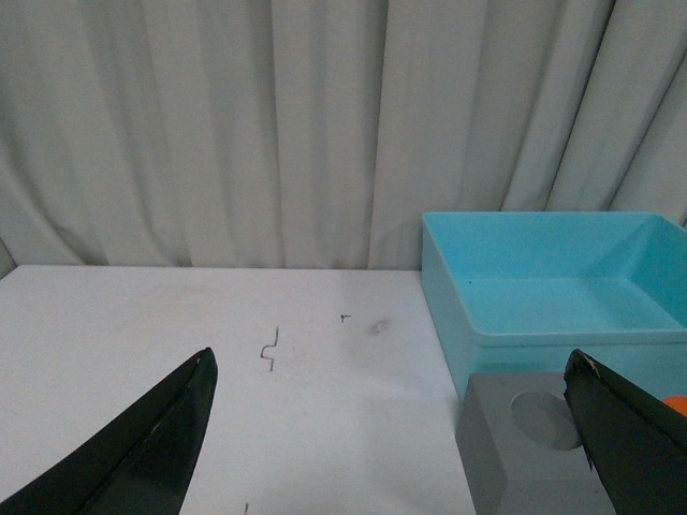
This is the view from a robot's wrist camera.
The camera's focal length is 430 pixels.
**Question:** please estimate depth for the spot at pixel x=567, y=279
(Unit: centimetres)
**Answer:** 59.2 cm.

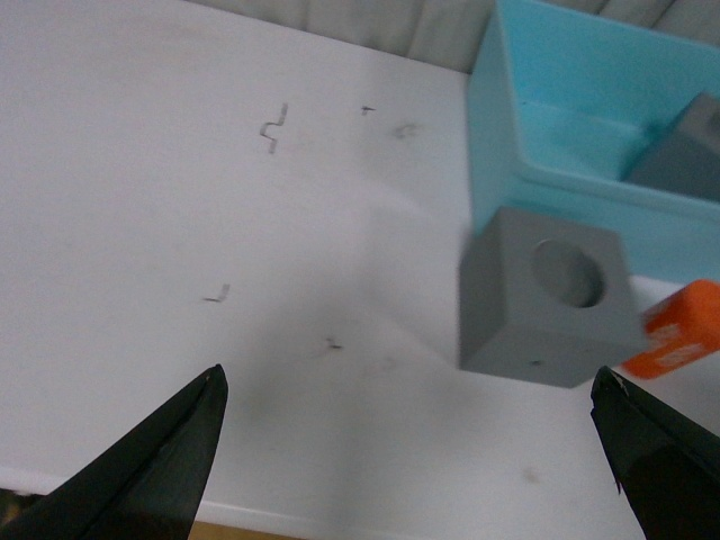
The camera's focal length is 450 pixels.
**Question:** please estimate depth for the spot at pixel x=361, y=119
(Unit: centimetres)
**Answer:** 44.5 cm.

